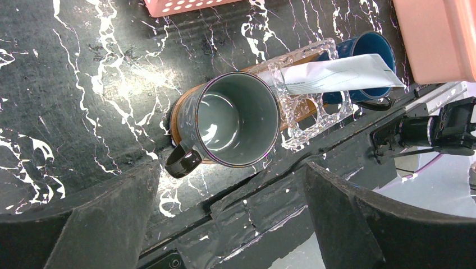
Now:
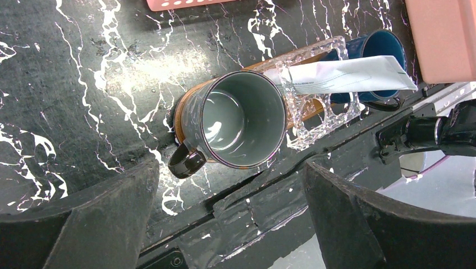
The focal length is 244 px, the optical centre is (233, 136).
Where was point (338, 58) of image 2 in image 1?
[328, 59]
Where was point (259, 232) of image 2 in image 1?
[256, 233]
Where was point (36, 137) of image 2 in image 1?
[34, 141]
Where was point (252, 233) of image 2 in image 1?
[250, 234]
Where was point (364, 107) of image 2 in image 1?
[357, 107]
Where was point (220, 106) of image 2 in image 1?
[215, 108]
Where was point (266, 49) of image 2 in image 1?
[260, 53]
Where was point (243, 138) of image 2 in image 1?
[239, 138]
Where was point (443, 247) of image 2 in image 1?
on the gripper
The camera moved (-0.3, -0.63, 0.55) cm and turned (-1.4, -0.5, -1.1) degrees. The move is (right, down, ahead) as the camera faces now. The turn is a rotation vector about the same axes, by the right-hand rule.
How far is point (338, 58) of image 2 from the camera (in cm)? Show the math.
Match in image 1: (328, 59)
Lens distortion: small
Corrected for the turn = (328, 59) rotated by (1.4, 0.5, 1.1) degrees = (333, 54)
Disparity in x = 333 - 338 = -5 px, too small to triangulate
Depth ~ 27.6 cm
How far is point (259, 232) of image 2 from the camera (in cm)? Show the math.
Match in image 1: (256, 233)
Lens distortion: small
Corrected for the turn = (256, 233) rotated by (1.4, 0.5, 1.1) degrees = (256, 227)
Disparity in y = 227 - 232 = -5 px, too small to triangulate
Depth ~ 36.7 cm
